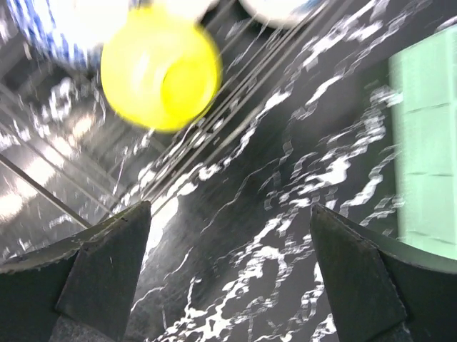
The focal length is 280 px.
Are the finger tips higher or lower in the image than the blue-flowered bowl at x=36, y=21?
lower
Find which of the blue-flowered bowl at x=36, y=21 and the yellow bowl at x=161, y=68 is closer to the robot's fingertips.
the yellow bowl
